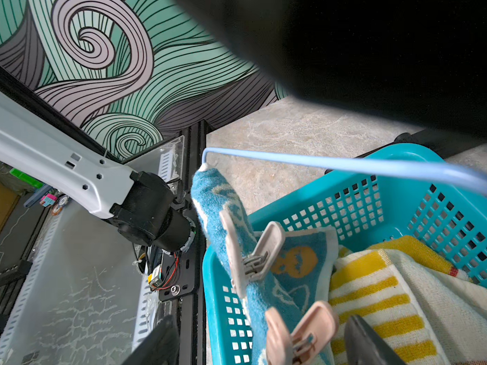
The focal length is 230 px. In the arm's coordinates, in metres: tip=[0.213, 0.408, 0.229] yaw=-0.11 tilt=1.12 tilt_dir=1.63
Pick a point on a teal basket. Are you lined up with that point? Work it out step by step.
Teal basket: at (377, 209)
Going straight down, the gripper lands at: (323, 359)
Gap right in the image ≈ 0.093 m
Gap up in the image ≈ 0.141 m
Image right, in the arm's axes = (cos(yaw), sin(yaw)) = (cos(-0.11), sin(-0.11)) = (0.994, -0.110)
Image up, in the arm's axes = (-sin(yaw), cos(yaw)) = (0.110, 0.994)
Move = gap right × image right + gap up × image up = 0.093 × (0.994, -0.110) + 0.141 × (0.110, 0.994) = (0.108, 0.130) m
Goal = tip + move = (0.213, 0.408) + (0.108, 0.130) = (0.321, 0.538) m
Length of the move = √(0.108² + 0.130²) = 0.169 m
Lined up (within 0.02 m)? 0.169 ≥ 0.02, so no
